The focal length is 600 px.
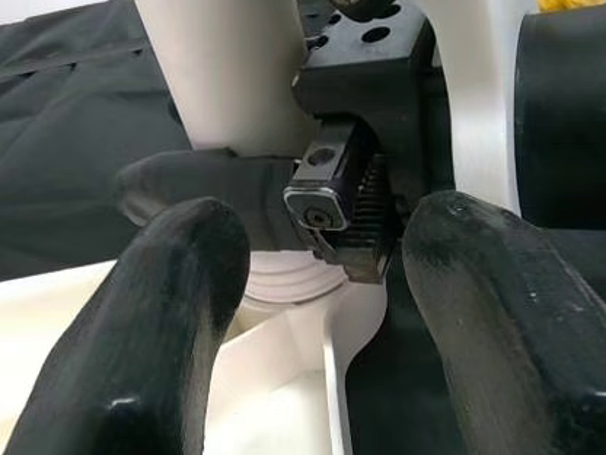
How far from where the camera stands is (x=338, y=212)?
0.346ft

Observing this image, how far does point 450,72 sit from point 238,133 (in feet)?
0.180

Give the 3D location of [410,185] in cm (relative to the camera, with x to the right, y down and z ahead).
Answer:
(2.1, -0.8, 11.8)

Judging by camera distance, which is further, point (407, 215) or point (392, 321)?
point (392, 321)

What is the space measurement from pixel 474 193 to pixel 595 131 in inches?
0.90

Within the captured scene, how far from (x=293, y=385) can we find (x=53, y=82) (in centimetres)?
31.3

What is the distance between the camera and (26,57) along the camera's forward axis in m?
0.441

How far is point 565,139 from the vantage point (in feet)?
0.343

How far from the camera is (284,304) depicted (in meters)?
0.171

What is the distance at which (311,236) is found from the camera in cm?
11.9

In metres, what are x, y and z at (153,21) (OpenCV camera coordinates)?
(-0.032, -0.045, 0.124)

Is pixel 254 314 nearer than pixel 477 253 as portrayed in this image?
No

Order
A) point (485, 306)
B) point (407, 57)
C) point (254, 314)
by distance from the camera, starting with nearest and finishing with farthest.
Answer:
point (485, 306)
point (407, 57)
point (254, 314)

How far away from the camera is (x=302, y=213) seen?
0.109m

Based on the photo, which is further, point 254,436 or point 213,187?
point 254,436

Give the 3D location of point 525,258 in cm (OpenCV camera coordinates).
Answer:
(2.6, 0.4, 7.1)

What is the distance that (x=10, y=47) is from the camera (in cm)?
46.1

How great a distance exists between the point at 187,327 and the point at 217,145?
0.080 metres

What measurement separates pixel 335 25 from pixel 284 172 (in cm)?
3.3

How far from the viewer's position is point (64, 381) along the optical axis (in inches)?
2.37

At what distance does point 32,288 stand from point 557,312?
0.170 meters

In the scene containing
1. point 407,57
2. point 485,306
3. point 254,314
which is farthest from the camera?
point 254,314

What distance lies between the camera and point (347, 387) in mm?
184
